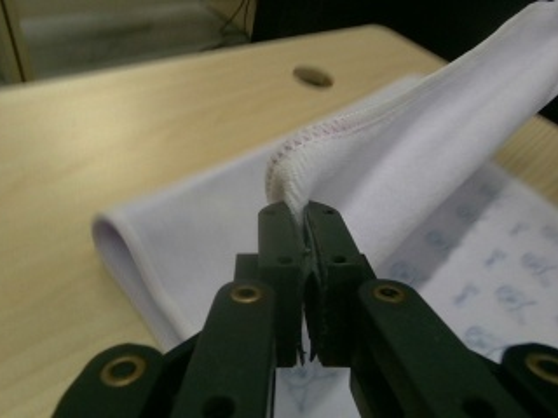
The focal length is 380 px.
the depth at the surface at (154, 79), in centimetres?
about 35.1 cm
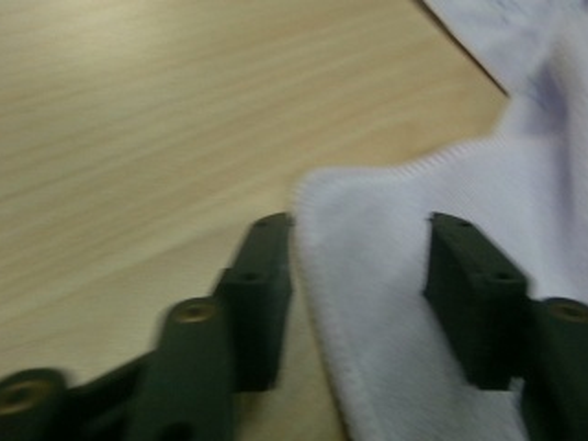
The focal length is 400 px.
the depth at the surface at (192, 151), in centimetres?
about 12.5 cm
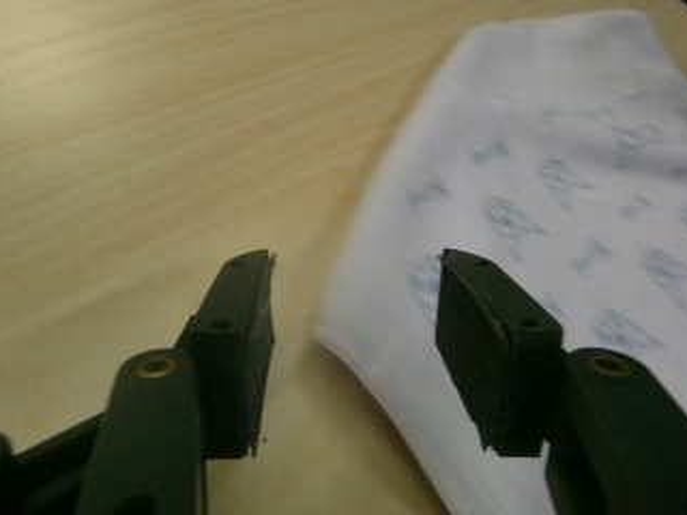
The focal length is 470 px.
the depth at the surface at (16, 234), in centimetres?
about 12.4 cm
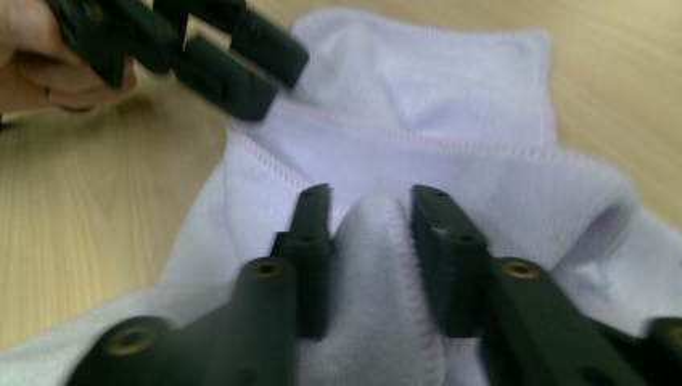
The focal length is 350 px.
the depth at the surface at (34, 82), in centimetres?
about 17.9 cm
